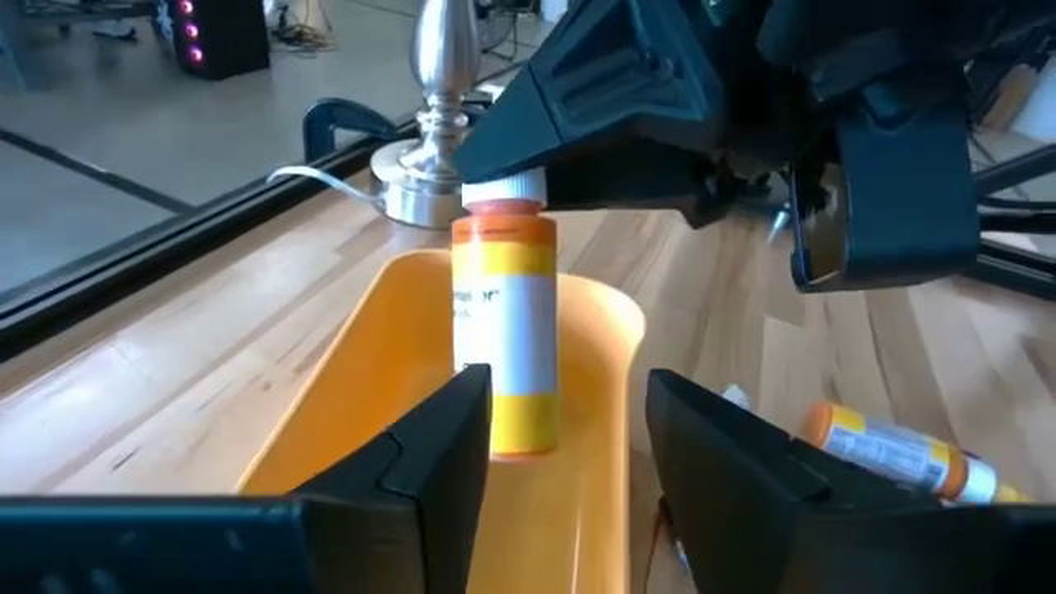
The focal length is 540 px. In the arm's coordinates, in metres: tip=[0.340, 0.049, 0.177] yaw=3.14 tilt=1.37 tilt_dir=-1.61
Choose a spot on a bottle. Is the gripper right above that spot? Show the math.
Bottle: pixel (502, 330)
Going straight down, the gripper lands: below the picture
Offset right in the picture: about -0.016 m
Offset up in the picture: about 0.046 m
Picture right, in the arm's axes = (cos(yaw), sin(yaw)) = (cos(3.14), sin(3.14)) = (-1.000, 0.002)
Picture up, in the arm's axes = (-sin(yaw), cos(yaw)) = (-0.002, -1.000)
Move = offset right * picture right + offset up * picture up = -0.016 * (-1.000, 0.002) + 0.046 * (-0.002, -1.000) = (0.016, -0.046) m
Goal = tip + move = (0.340, 0.049) + (0.016, -0.046) = (0.356, 0.003) m
Distance to move = sqrt(0.016^2 + (-0.046)^2) = 0.049 m
Lined up (within 0.02 m)? 0.049 >= 0.02, so no
